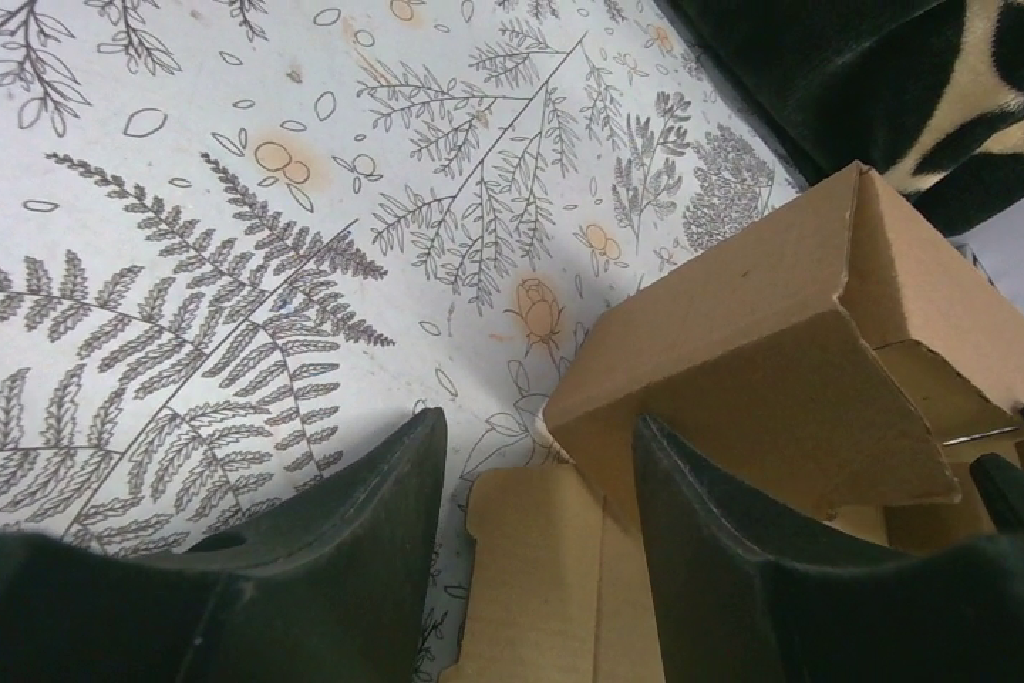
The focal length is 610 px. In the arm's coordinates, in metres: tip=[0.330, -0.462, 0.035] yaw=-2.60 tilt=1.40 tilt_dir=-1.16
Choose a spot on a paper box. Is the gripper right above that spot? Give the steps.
Paper box: at (825, 349)
Spot straight below the gripper: (495, 446)
Error right in the picture ~ 0.016 m
Error up in the picture ~ -0.001 m
Picture right, in the arm's axes = (cos(yaw), sin(yaw)) = (cos(-2.60), sin(-2.60)) = (-0.857, -0.516)
Picture up, in the arm's axes = (-sin(yaw), cos(yaw)) = (0.516, -0.857)
Move = error right * picture right + error up * picture up = 0.016 * (-0.857, -0.516) + (-0.001) * (0.516, -0.857) = (-0.014, -0.007) m
New position = tip + move = (0.330, -0.462) + (-0.014, -0.007) = (0.316, -0.469) m
Length of the move = sqrt((-0.014)**2 + (-0.007)**2) = 0.016 m
Lined up (within 0.02 m)? 0.016 < 0.02, so yes
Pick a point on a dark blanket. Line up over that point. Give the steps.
Dark blanket: at (960, 91)
Spot straight below the gripper: (495, 446)
Error right in the picture ~ 0.185 m
Error up in the picture ~ 0.185 m
Picture right, in the arm's axes = (cos(yaw), sin(yaw)) = (cos(-2.60), sin(-2.60)) = (-0.857, -0.516)
Picture up, in the arm's axes = (-sin(yaw), cos(yaw)) = (0.516, -0.857)
Move = error right * picture right + error up * picture up = 0.185 * (-0.857, -0.516) + 0.185 * (0.516, -0.857) = (-0.063, -0.254) m
New position = tip + move = (0.330, -0.462) + (-0.063, -0.254) = (0.267, -0.716) m
Length of the move = sqrt((-0.063)**2 + (-0.254)**2) = 0.262 m
Lined up to begin with (within 0.02 m)? 0.262 >= 0.02, so no
